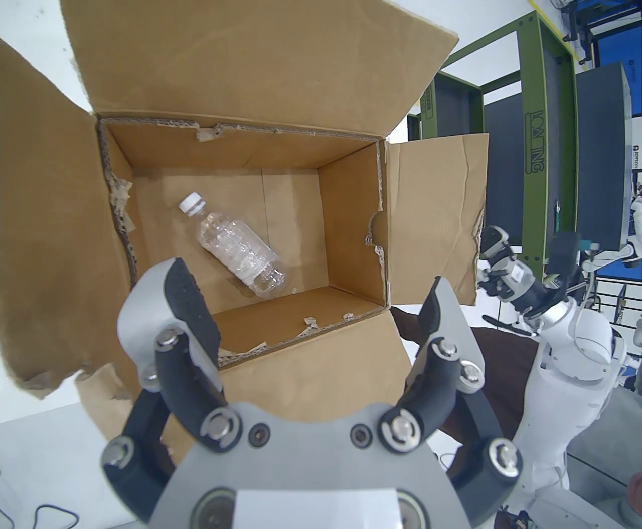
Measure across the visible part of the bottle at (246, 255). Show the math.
Actual size ≈ 20.5 cm
Edge pixels: (183, 199), (282, 286)
Size in the image = √((282 - 183)² + (286 - 199)²) = 132 px
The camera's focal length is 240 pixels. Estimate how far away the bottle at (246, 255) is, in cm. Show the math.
Distance = focal length · actual size / size in the image = 240 · 20.5 / 132 = 37.3 cm
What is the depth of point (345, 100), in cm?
23.7
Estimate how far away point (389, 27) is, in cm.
17.6
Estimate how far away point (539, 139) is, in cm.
57.6
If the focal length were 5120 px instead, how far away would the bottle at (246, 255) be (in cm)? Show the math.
Distance = focal length · actual size / size in the image = 5120 · 20.5 / 132 = 795.2 cm
